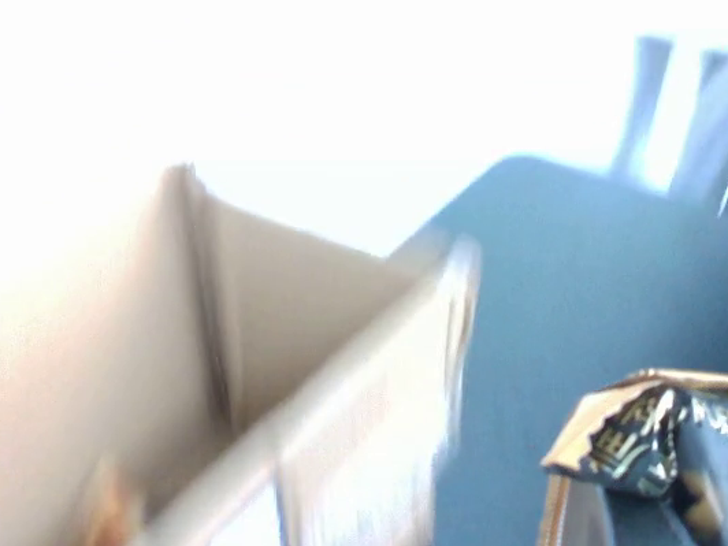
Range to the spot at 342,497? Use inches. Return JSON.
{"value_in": 15.4}
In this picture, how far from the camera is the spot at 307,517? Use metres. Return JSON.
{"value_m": 0.368}
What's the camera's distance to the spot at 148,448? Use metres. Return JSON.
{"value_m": 0.543}
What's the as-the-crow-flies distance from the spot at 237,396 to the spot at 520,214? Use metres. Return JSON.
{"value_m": 0.426}
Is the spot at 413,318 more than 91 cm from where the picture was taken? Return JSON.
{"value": false}
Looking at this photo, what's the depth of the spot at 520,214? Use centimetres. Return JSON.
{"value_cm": 87.6}
